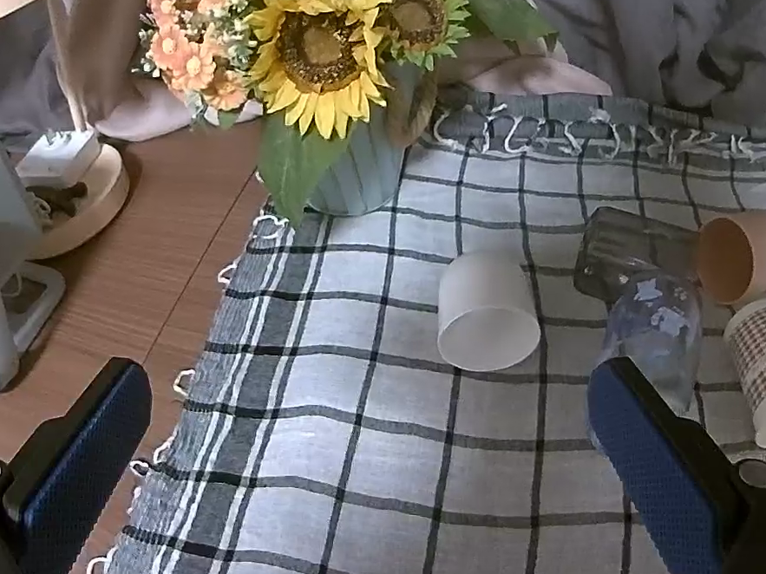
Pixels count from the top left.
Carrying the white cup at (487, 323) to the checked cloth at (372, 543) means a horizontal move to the left in the frame.
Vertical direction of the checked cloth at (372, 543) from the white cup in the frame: down
